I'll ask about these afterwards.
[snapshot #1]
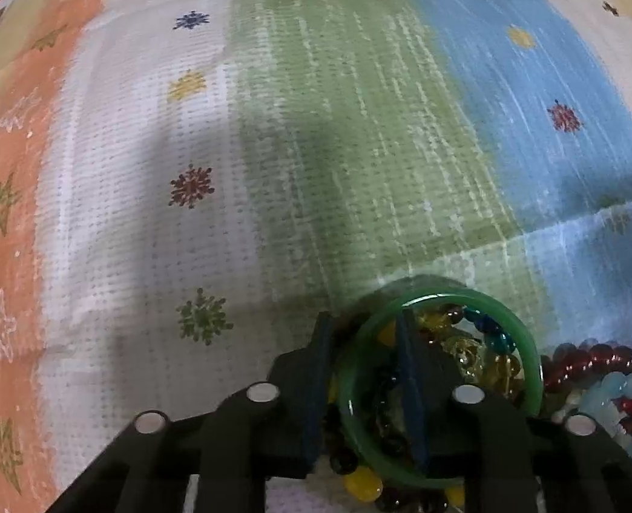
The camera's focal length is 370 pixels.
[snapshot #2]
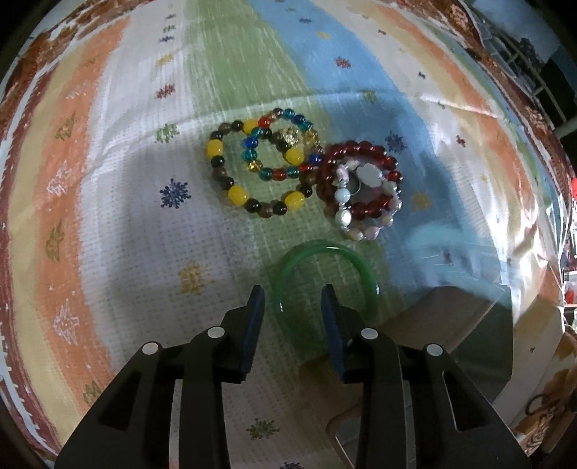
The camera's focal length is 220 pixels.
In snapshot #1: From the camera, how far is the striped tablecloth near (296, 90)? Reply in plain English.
I'd estimate 16.8 cm.
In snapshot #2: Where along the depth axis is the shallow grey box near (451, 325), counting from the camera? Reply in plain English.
About 9.7 cm.
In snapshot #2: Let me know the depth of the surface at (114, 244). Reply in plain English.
It's about 12.1 cm away.
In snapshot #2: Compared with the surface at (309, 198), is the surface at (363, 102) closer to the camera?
no
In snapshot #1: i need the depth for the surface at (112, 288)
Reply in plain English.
14.3 cm or so.
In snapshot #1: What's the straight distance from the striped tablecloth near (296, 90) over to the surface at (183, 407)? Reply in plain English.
About 14.8 cm apart.
